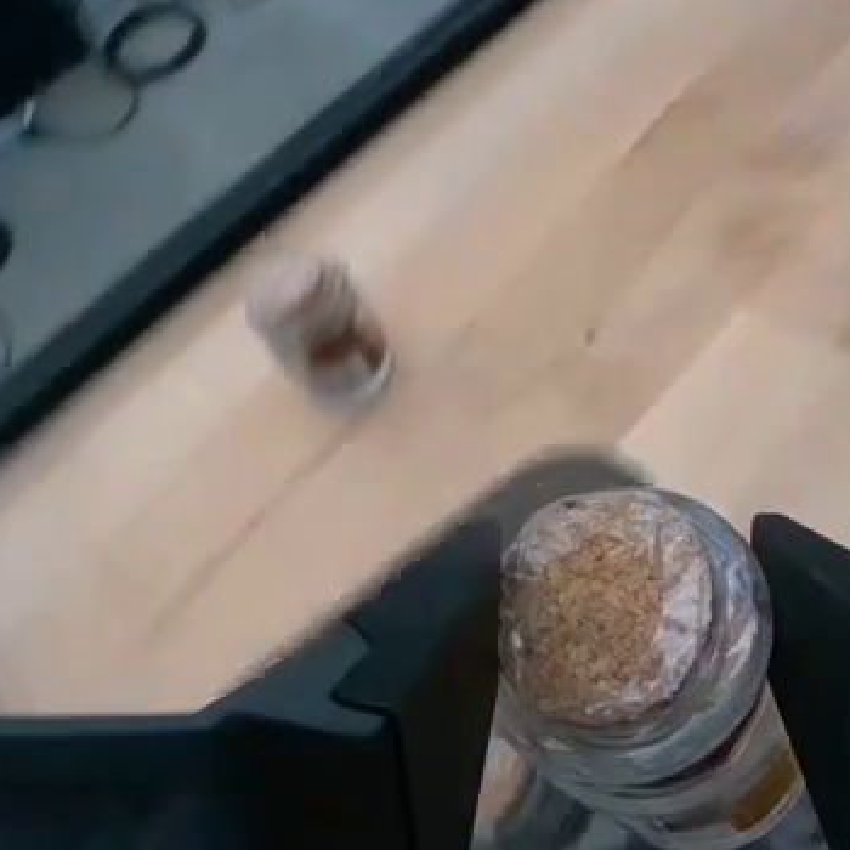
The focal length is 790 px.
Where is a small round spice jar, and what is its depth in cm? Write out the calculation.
Location: (637, 635)
Edges: (498, 702), (767, 651)
Span in the image = √((767 − 498)² + (702 − 651)²) = 274 px
True span ≈ 3.2 cm
Depth = focal length × true span ÷ span in the image = 790 × 3.2 ÷ 274 = 9.2 cm
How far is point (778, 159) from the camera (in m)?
0.347
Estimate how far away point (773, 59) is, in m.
0.379
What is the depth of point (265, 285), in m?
0.278
